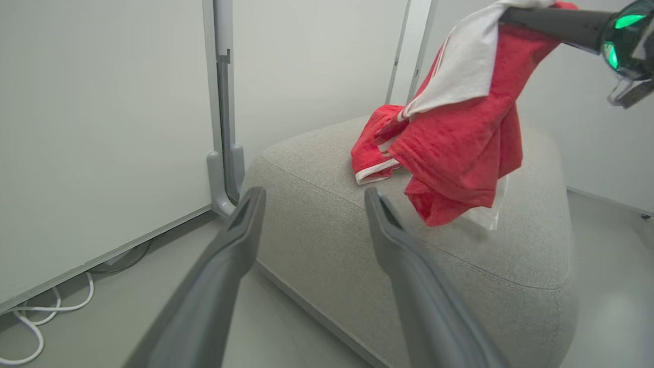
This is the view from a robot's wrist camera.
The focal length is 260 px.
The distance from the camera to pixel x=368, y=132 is 40.8cm.
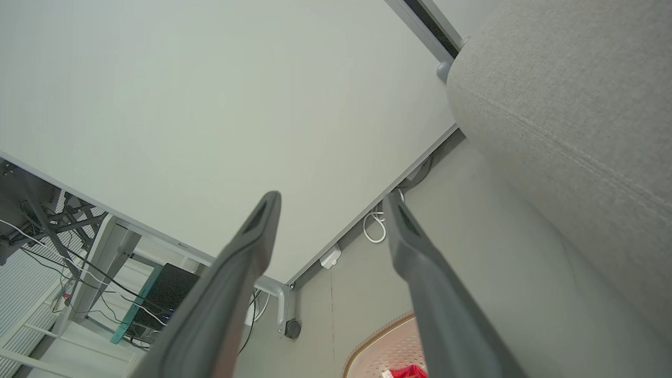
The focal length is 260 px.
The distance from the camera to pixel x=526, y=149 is 24.6cm.
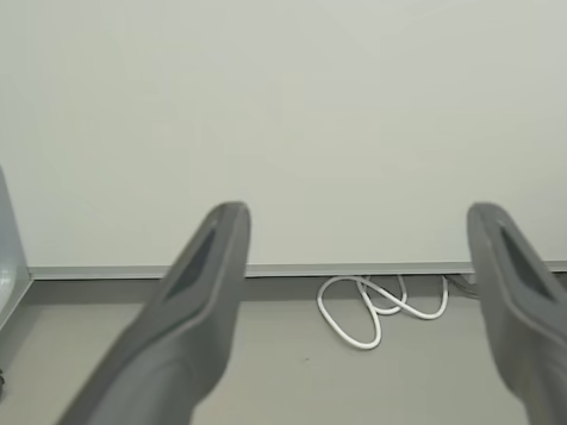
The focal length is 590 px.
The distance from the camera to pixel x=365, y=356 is 78.2cm.
